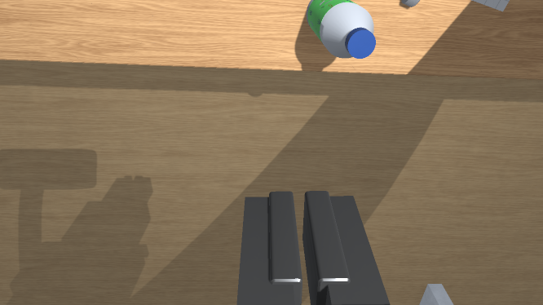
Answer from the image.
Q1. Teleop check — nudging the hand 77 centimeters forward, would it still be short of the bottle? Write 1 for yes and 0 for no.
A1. 0

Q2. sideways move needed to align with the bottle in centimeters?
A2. right by 7.5 centimeters

